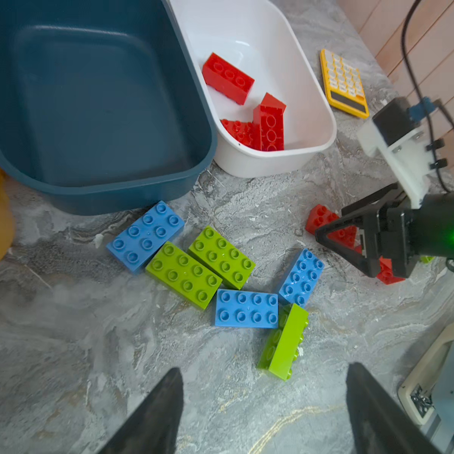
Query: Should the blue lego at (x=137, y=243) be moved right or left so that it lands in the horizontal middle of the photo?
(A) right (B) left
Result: (A)
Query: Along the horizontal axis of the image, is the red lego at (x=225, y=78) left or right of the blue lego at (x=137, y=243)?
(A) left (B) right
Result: (B)
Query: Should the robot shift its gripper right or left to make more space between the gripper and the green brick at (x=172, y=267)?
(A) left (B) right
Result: (B)
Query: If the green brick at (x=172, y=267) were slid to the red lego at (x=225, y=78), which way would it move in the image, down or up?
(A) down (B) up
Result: (B)
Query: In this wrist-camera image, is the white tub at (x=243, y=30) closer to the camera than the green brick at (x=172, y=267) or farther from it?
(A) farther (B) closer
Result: (A)
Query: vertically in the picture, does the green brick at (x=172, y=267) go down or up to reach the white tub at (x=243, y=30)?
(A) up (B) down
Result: (A)
